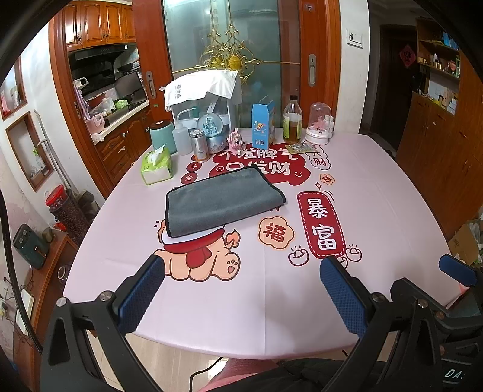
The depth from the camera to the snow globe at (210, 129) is sixty-four centimetres.
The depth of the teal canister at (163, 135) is sixty-five centimetres.
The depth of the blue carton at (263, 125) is sixty-one centimetres.
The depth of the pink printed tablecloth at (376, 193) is forty-eight centimetres.
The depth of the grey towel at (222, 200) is forty-eight centimetres.
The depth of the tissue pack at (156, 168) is fifty-five centimetres.
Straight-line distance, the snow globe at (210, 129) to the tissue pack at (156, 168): twenty-four centimetres.
